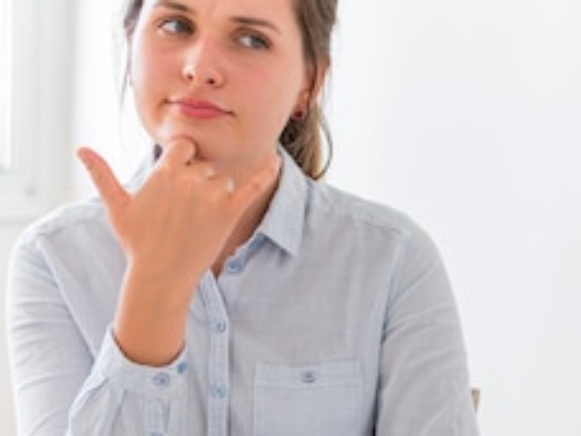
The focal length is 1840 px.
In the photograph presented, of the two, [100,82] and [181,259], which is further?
[100,82]

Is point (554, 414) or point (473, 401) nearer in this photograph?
point (473, 401)

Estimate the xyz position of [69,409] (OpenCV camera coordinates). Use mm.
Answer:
(-216, 188, 1826)

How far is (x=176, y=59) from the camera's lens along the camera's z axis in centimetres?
196

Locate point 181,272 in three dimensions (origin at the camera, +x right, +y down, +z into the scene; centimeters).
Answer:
(-10, 5, 173)

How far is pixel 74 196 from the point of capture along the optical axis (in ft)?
13.2

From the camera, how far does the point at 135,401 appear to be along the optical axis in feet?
5.69

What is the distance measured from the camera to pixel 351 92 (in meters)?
3.31

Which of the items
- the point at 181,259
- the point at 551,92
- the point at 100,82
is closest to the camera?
the point at 181,259

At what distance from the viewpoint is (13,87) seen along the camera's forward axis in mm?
3977

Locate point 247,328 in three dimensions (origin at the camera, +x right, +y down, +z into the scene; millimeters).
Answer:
(-45, 115, 1920)

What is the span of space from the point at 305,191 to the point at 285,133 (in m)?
0.16

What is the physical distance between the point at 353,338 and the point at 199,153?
25 centimetres

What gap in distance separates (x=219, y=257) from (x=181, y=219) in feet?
0.62

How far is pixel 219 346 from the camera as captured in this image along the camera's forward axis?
189cm

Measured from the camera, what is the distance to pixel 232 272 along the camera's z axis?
1.94m

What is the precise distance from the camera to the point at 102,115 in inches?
153

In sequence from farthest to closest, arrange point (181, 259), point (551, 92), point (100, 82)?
1. point (100, 82)
2. point (551, 92)
3. point (181, 259)

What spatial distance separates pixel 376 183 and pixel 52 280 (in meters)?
1.43

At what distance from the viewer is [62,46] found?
4013 millimetres

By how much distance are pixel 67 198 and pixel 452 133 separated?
3.94 ft

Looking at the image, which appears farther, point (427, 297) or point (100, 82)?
point (100, 82)

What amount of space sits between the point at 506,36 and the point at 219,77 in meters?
1.14
